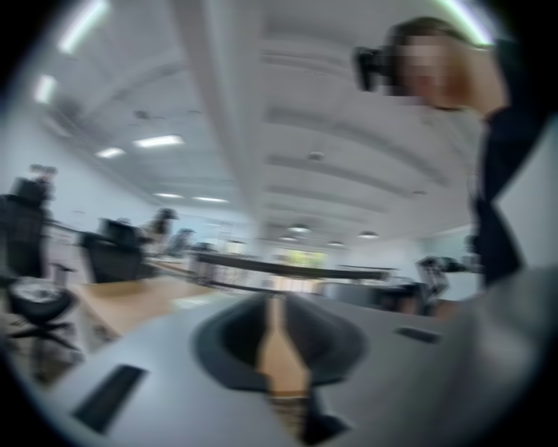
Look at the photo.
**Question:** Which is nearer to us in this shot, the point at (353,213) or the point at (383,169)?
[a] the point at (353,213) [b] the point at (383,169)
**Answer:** [b]

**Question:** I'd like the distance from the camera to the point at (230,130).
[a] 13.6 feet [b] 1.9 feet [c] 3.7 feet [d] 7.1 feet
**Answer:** [c]

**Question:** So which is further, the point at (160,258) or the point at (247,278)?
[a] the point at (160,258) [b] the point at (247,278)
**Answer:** [b]

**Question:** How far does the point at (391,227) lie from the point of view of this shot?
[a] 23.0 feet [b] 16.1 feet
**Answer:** [b]

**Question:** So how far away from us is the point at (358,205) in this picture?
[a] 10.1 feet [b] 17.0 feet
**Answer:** [b]

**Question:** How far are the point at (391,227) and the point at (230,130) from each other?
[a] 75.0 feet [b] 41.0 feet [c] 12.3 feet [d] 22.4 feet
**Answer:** [d]

